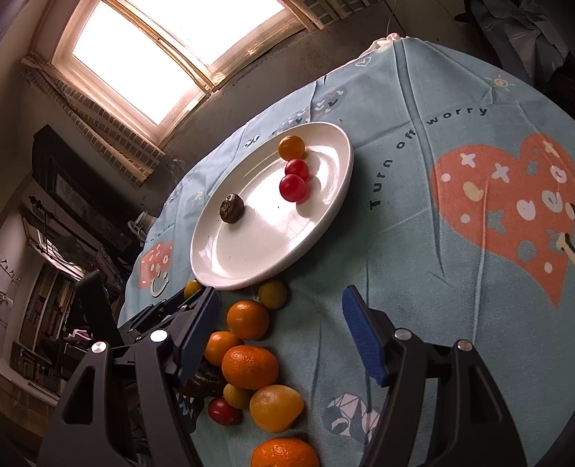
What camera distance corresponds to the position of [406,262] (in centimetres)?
14.4

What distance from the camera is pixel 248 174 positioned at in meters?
0.364

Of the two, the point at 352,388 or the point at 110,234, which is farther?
the point at 110,234

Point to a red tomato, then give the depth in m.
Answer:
(223, 411), 0.145 m

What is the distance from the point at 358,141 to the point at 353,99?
4.22 inches

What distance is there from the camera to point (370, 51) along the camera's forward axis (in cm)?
39.8

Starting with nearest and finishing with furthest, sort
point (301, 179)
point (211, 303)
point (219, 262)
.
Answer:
point (211, 303), point (301, 179), point (219, 262)

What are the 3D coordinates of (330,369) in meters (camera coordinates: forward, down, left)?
(0.138, 0.096, -0.030)

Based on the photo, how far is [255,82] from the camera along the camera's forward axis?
0.879 meters

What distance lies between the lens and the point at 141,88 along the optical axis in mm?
912

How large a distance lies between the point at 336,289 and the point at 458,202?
11.6 centimetres

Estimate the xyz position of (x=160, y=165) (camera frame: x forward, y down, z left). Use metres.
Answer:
(1.220, -0.420, 0.789)

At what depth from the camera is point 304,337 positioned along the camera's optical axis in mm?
166

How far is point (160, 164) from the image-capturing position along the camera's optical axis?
1.212m

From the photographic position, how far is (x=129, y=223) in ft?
3.794

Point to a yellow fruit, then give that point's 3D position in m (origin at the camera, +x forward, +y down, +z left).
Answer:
[276, 407], at (0.119, 0.115, 0.007)

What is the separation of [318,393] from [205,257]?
0.229 m

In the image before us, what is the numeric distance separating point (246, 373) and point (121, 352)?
0.099 metres

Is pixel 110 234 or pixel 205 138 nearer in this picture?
pixel 205 138
